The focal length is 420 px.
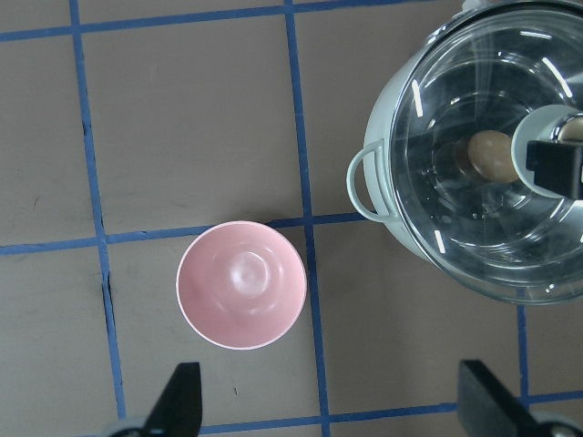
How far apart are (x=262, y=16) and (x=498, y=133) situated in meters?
0.279

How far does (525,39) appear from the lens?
376mm

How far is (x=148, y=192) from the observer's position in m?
0.480

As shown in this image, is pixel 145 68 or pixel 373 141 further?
pixel 145 68

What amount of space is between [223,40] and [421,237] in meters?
0.306

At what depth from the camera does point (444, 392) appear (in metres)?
0.496

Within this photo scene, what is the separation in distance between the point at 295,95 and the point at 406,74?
0.157 metres

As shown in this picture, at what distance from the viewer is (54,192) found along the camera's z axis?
1.576 feet

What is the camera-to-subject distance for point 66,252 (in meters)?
0.485

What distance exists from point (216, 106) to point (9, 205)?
263 millimetres

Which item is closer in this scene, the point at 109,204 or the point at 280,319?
the point at 280,319

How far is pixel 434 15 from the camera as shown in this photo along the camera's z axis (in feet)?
1.534

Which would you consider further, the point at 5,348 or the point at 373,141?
the point at 5,348

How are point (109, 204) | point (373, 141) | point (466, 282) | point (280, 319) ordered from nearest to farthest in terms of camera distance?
point (466, 282), point (373, 141), point (280, 319), point (109, 204)

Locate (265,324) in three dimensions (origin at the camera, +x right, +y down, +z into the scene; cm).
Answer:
(-3.2, 11.6, 45.5)

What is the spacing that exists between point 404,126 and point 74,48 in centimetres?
37.6

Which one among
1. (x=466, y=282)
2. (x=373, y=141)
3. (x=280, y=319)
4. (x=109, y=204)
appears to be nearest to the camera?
(x=466, y=282)

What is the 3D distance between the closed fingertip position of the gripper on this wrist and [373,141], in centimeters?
27.1

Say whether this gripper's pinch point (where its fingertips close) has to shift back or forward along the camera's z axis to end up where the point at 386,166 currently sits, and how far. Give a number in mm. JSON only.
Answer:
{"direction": "forward", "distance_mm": 198}

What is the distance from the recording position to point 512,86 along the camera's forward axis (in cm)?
41.6

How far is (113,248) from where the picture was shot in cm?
48.5

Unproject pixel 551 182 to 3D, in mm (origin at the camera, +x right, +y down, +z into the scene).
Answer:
(179, -25, 294)

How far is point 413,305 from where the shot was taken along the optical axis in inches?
19.24

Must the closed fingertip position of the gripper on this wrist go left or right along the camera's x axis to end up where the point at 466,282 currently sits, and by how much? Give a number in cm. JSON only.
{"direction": "right", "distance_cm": 13.7}

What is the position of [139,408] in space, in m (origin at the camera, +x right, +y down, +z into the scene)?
(-0.184, 0.226, 0.498)

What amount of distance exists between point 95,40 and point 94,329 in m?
0.329

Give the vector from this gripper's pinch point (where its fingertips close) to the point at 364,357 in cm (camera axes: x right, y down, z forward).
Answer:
(6.9, 10.5, 33.3)
